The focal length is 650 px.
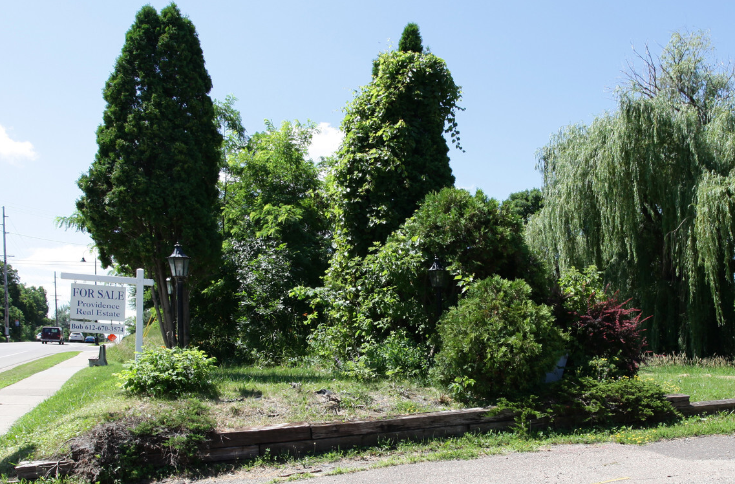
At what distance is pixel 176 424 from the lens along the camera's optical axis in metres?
6.80

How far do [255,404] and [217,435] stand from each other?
1156 millimetres

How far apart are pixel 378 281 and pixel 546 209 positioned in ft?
35.1

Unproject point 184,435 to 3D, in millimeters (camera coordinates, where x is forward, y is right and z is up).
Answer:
(6686, -1819, -1952)

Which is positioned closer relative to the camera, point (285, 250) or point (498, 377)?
point (498, 377)

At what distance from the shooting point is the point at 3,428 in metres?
9.98

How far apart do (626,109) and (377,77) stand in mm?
8831

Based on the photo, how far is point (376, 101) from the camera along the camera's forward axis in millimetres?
13722

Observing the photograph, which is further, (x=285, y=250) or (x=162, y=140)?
(x=285, y=250)

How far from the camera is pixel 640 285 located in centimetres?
1892

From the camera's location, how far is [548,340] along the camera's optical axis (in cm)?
859

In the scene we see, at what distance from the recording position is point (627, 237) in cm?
1864

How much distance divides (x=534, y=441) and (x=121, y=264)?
11.3 meters

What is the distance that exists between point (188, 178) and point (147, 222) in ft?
4.24

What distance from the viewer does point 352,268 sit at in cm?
1225

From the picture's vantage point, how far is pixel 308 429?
23.5 ft

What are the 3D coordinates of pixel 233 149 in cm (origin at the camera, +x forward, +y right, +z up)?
(2762, -530, 368)

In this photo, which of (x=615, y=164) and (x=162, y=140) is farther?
(x=615, y=164)

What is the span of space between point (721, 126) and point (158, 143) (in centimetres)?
1587

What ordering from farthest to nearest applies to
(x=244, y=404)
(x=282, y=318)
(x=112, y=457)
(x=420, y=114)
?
(x=282, y=318) → (x=420, y=114) → (x=244, y=404) → (x=112, y=457)

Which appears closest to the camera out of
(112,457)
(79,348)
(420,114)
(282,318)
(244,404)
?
(112,457)

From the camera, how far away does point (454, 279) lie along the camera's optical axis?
1043cm

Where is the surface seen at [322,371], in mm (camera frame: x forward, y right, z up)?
(11876, -783, -2366)
